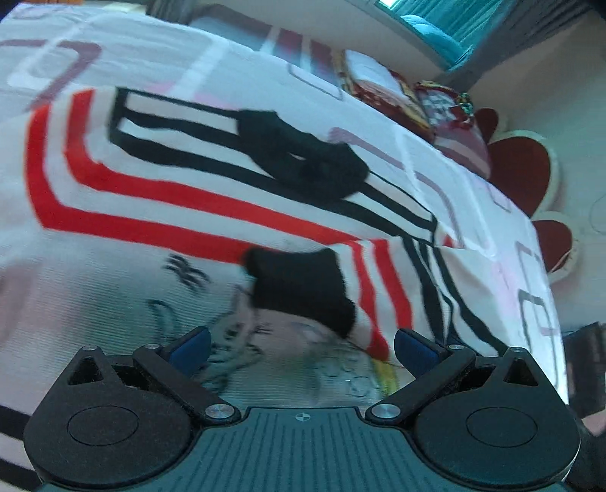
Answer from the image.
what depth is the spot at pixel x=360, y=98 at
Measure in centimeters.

approx. 109.7cm

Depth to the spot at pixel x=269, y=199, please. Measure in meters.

approx. 0.210m

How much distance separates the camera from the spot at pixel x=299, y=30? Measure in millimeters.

approx. 1302mm

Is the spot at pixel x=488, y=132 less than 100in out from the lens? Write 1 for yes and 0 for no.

1

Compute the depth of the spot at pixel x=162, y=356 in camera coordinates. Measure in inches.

approx. 3.6in

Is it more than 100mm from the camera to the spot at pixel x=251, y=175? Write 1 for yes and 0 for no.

1

